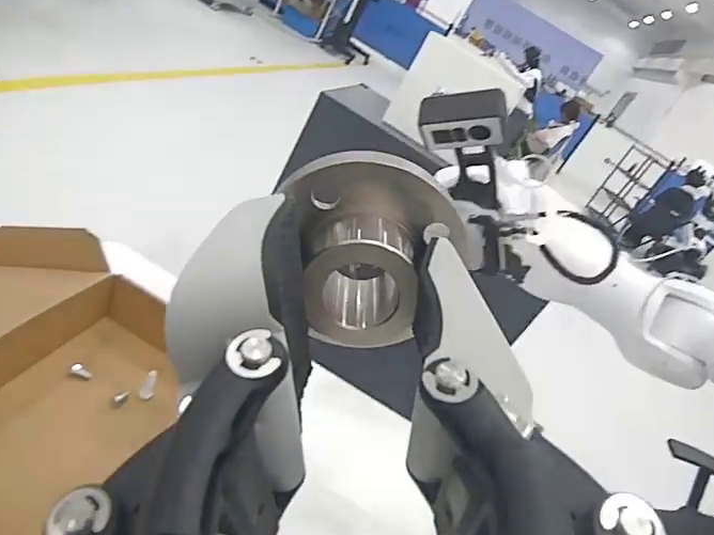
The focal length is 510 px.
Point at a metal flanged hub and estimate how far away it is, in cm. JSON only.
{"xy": [368, 207], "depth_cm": 13.1}
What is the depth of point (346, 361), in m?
1.360
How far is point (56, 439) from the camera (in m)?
0.487
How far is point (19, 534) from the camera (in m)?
0.409
